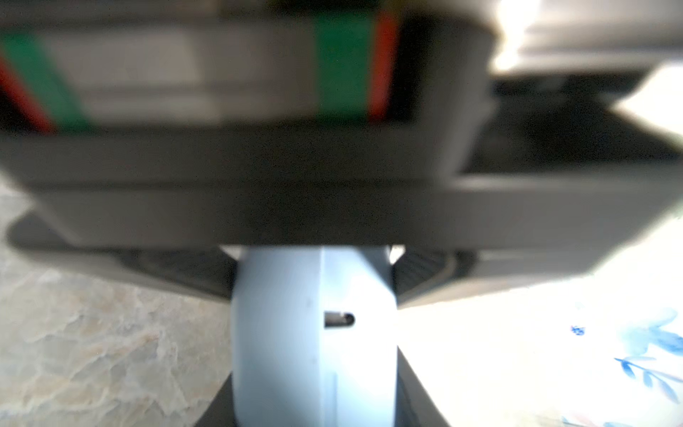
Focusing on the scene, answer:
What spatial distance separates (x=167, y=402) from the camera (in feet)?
0.330

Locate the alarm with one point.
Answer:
(314,339)

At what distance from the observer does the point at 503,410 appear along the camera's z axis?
347 millimetres

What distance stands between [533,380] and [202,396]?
0.674 m

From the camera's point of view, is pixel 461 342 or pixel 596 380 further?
pixel 596 380

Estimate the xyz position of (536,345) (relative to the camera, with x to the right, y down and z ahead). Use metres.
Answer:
(0.516, 0.302, 0.586)

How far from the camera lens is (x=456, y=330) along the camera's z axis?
0.304 metres

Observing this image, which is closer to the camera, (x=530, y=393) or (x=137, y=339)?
(x=137, y=339)

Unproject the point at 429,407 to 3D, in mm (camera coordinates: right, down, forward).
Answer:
(26, 46, 60)

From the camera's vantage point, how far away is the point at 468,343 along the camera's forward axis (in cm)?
32.1

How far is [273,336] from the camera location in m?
0.055

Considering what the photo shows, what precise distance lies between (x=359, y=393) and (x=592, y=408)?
2.898 ft

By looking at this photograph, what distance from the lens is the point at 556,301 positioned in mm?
536

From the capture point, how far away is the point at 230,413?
60 mm

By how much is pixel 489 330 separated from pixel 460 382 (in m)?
0.157

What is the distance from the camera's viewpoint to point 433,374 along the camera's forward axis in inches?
9.60

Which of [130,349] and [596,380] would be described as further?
[596,380]

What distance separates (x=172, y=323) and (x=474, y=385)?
0.358 m
